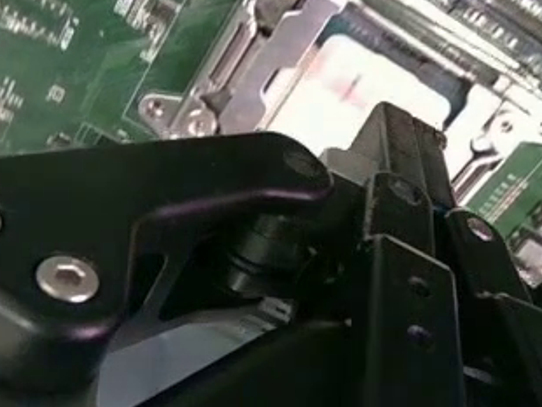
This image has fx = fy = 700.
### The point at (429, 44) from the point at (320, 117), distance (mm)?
Approx. 35 mm.

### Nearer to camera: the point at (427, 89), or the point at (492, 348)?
The point at (492, 348).

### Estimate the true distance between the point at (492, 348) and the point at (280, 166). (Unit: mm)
Approx. 44 mm.

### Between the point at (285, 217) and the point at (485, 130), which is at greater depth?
The point at (485, 130).

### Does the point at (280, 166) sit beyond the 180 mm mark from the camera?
No.

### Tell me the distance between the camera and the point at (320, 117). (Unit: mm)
Approx. 187 mm.

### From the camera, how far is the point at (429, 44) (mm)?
Approx. 177 mm.

